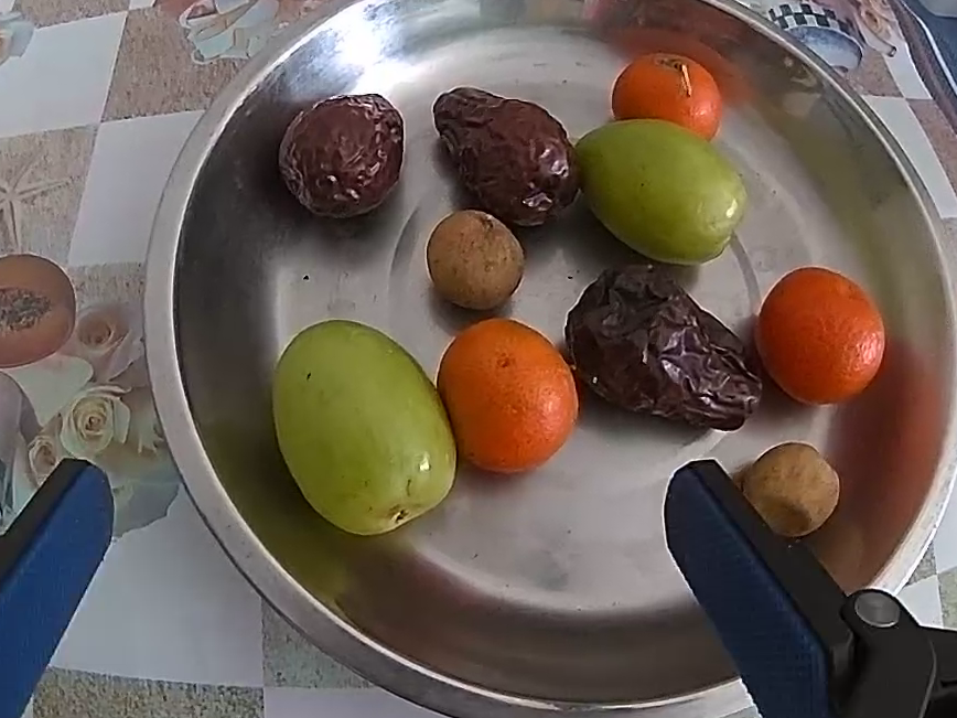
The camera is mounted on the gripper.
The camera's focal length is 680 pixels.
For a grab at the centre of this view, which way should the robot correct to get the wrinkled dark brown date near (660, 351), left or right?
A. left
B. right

B

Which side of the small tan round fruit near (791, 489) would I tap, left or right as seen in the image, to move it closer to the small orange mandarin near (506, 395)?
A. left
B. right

B

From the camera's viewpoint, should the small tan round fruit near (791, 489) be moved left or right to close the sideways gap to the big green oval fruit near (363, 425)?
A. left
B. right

A

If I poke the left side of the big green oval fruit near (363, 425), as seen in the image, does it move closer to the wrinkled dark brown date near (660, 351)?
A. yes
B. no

A

